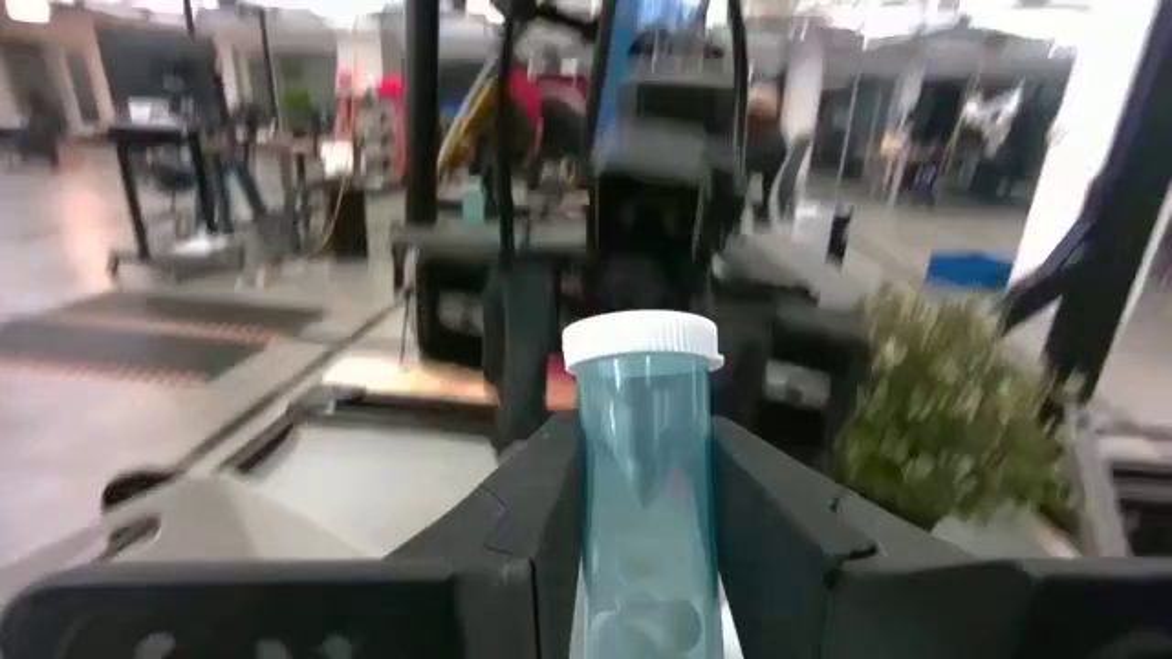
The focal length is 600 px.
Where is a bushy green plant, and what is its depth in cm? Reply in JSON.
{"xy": [945, 449], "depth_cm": 35.4}
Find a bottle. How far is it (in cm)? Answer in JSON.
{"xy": [641, 354], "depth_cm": 9.3}
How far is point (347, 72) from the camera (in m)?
4.166
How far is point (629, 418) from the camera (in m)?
0.092
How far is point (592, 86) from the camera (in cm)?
75.1
